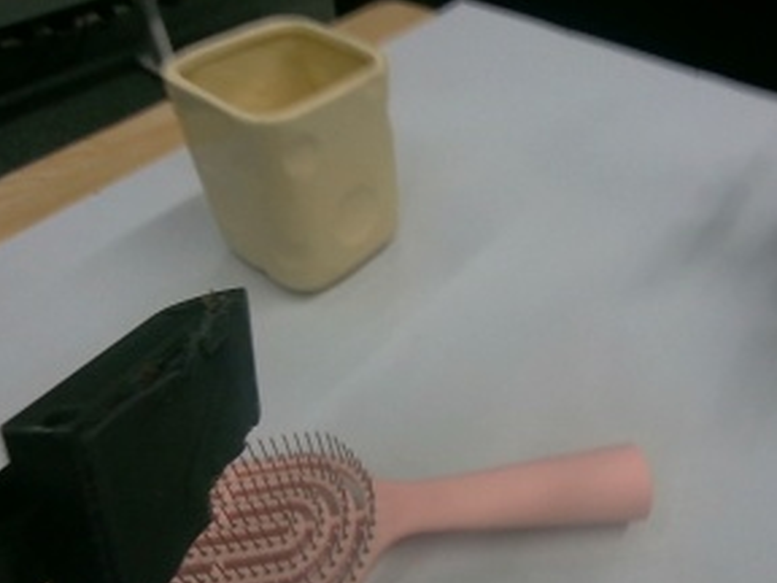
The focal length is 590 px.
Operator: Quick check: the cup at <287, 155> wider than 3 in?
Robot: yes
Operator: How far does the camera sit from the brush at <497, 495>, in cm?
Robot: Around 22.4 cm.
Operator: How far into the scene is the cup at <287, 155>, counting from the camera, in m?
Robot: That's 0.250 m.
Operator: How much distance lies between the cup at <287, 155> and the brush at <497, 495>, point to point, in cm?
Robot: Roughly 16.5 cm in a straight line.
